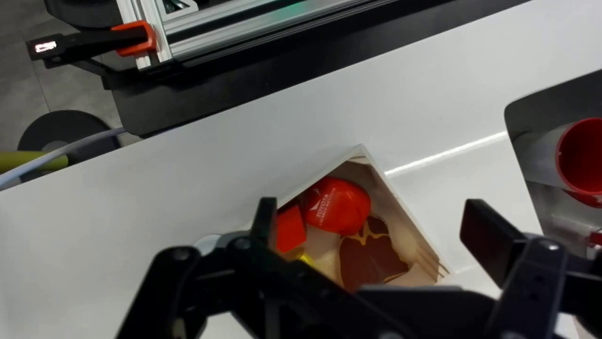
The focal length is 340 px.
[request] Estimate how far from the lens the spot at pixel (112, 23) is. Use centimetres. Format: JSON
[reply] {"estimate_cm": 36.4}
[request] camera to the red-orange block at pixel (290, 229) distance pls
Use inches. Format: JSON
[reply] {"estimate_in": 11.7}
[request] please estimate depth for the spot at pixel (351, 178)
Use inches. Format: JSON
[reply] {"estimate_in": 12.8}
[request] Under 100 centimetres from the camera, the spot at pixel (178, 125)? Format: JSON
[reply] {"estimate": true}
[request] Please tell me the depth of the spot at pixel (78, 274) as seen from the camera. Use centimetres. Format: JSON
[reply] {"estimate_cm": 34.9}
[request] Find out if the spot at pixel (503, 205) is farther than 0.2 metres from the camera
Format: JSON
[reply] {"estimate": true}
